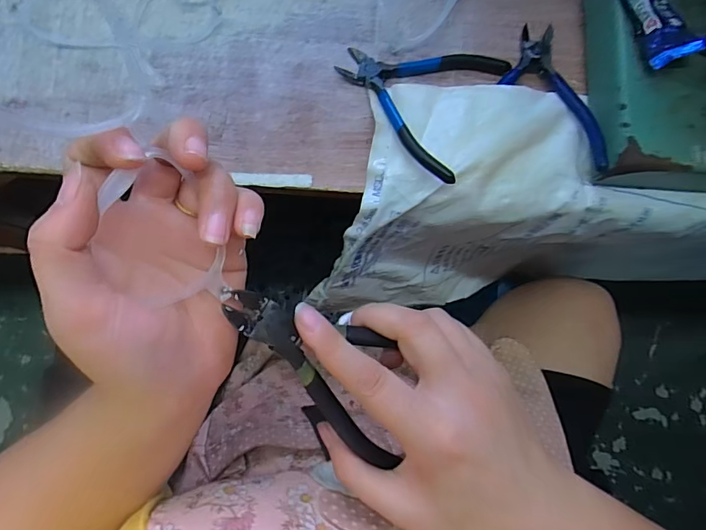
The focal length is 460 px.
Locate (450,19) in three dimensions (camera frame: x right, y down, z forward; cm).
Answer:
(7.7, -19.5, 35.1)

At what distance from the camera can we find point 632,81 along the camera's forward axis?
0.309 meters

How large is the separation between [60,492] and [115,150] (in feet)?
0.555

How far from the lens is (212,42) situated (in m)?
0.330

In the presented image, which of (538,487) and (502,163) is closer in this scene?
(538,487)

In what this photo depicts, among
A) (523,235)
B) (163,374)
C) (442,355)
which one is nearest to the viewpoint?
(163,374)

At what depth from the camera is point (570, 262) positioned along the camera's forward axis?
25.61 inches

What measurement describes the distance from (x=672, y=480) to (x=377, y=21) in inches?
48.22

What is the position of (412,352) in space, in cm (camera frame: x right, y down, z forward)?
(2.6, 3.8, 21.0)

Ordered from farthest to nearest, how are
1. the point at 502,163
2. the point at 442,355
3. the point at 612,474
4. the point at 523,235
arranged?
the point at 612,474
the point at 523,235
the point at 502,163
the point at 442,355

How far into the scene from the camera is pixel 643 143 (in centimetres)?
30.7

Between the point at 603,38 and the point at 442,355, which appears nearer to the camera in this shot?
the point at 442,355

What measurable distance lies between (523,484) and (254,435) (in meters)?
0.201

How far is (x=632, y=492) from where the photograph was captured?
1.101 m

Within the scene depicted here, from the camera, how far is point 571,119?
0.338 m

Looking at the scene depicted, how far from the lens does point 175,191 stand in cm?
19.2

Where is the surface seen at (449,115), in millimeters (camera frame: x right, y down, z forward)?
(70, -110, 329)

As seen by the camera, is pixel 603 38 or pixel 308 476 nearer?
pixel 308 476

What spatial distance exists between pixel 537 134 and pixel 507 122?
0.98 inches

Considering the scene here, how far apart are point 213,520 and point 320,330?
111 mm

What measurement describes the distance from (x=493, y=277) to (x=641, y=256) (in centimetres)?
19.9

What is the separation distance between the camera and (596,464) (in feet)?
3.598

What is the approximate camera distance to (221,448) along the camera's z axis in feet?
1.135
